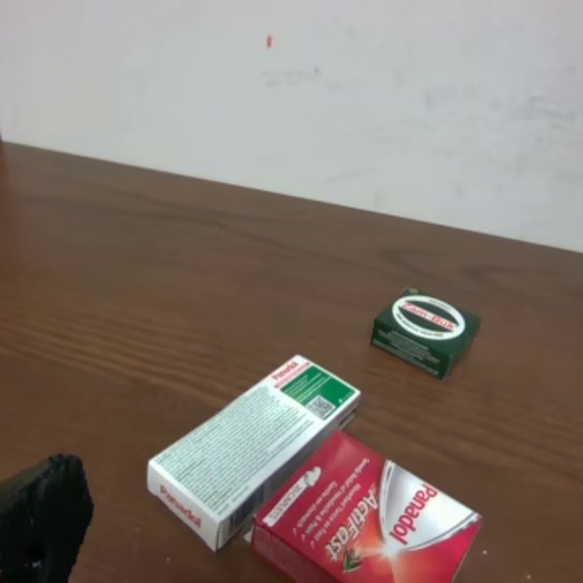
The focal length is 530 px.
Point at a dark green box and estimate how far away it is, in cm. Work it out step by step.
Position in the image: (425, 331)
Opposite edges: (384, 310), (466, 351)
Apparent size = sqrt((466 - 384)^2 + (351 - 310)^2) = 92 px
True size ≈ 6.6 cm
Distance = focal length * true size / apparent size = 530 * 6.6 / 92 = 38.0 cm
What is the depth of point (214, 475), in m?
0.258
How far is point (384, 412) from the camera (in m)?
0.346
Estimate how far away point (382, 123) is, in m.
0.563
